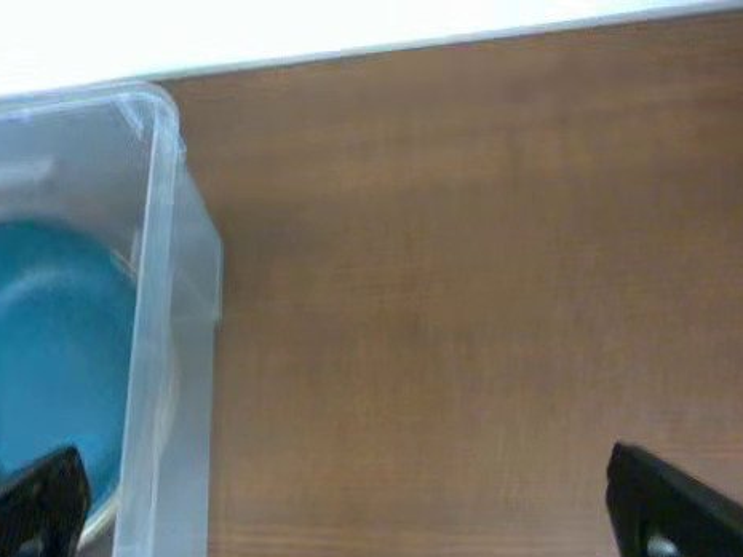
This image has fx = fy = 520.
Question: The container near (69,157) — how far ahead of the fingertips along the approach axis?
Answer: Around 25.1 cm

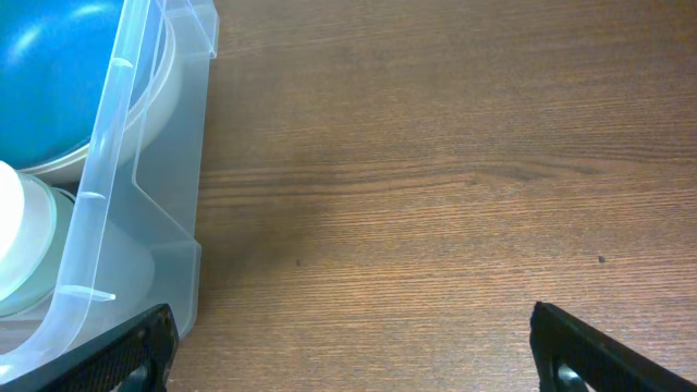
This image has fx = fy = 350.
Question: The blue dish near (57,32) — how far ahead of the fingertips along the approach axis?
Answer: Around 30.2 cm

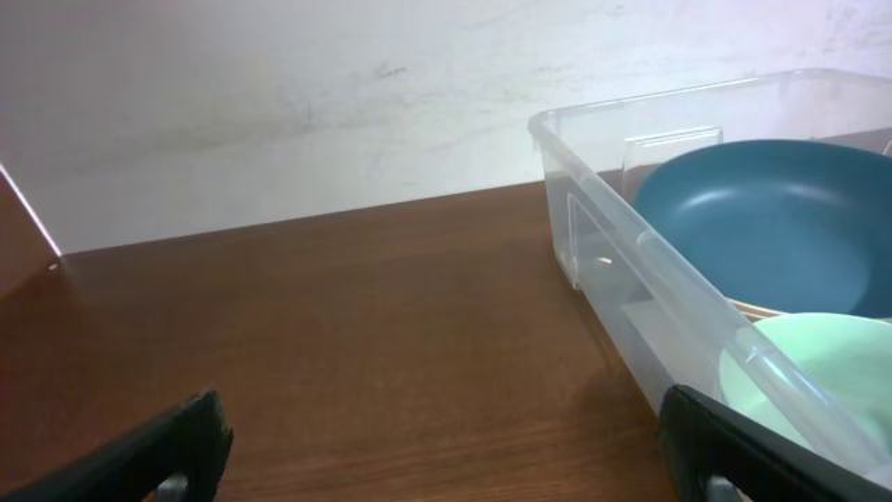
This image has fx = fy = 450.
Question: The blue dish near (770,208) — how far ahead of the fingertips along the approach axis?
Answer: Around 29.2 cm

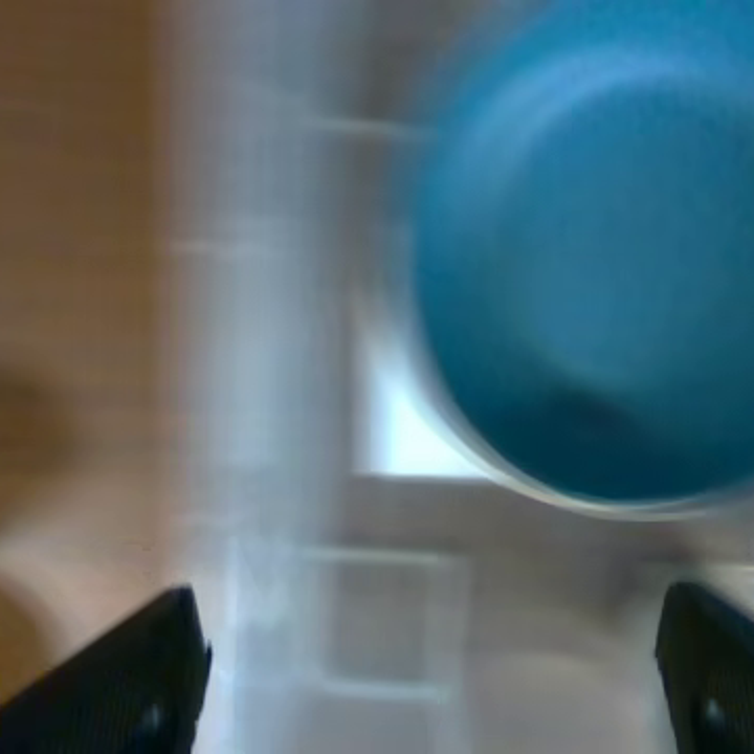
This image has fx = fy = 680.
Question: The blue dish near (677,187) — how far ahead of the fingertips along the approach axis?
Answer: Around 23.1 cm

